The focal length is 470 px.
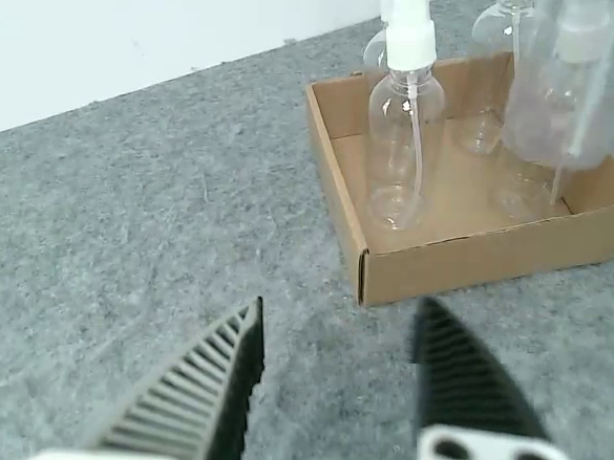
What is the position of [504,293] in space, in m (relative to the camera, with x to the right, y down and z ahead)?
(0.100, 0.032, 0.238)

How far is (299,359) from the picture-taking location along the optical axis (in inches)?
9.00

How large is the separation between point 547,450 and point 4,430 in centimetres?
24.4

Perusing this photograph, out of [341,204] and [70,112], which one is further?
[70,112]

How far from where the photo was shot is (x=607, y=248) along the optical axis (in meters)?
0.236

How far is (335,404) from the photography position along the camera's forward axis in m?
0.214

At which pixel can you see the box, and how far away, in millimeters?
(483, 256), 227 millimeters

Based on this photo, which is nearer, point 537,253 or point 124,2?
point 537,253

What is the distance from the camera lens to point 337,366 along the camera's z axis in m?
0.225

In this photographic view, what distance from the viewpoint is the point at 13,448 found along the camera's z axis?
0.219 m

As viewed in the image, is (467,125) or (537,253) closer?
(537,253)

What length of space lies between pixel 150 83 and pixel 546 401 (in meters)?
0.381

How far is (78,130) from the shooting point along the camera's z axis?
0.373 m

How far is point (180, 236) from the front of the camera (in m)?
0.286

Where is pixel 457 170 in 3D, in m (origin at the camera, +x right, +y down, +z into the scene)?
(0.098, -0.039, 0.307)

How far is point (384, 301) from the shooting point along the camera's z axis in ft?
0.788

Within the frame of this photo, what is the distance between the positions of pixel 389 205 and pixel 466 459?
0.218 metres

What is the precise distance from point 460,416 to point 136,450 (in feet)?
0.180
